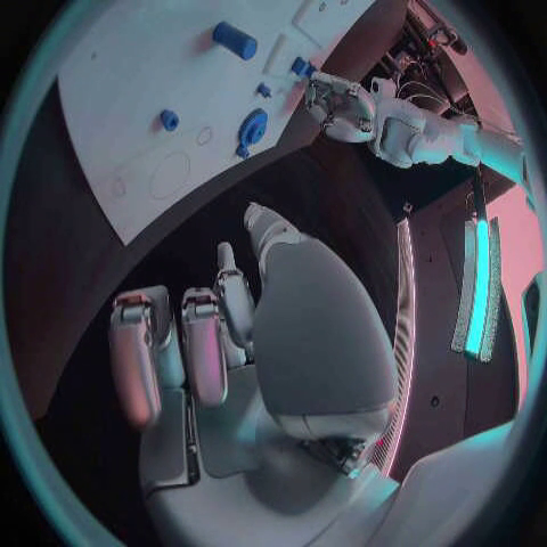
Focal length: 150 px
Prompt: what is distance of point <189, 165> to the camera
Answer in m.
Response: Roughly 0.179 m

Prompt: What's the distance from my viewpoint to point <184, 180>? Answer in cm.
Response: Roughly 19.2 cm

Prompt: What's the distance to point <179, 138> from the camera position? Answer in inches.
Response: Roughly 5.1 in

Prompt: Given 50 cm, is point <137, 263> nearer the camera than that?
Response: Yep

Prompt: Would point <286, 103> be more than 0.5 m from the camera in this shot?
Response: Nope

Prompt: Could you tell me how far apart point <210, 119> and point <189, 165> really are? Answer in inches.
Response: Roughly 2.4 in

